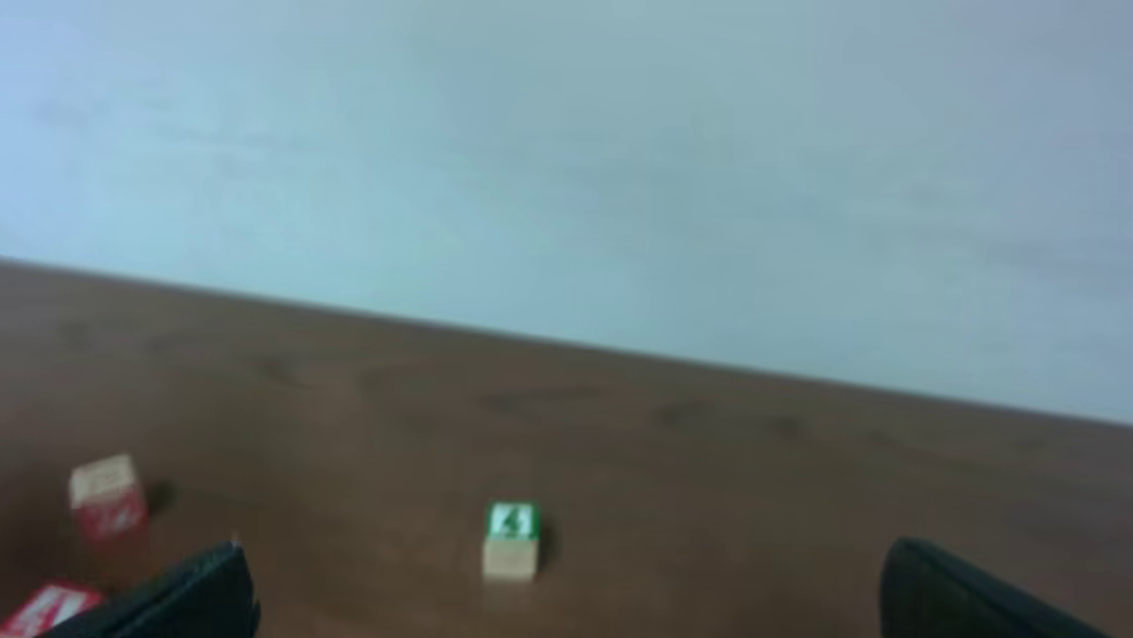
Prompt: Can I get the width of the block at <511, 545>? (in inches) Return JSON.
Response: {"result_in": 1.2}

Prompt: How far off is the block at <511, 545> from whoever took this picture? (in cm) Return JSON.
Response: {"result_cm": 36.6}

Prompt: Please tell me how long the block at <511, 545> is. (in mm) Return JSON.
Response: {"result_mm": 43}

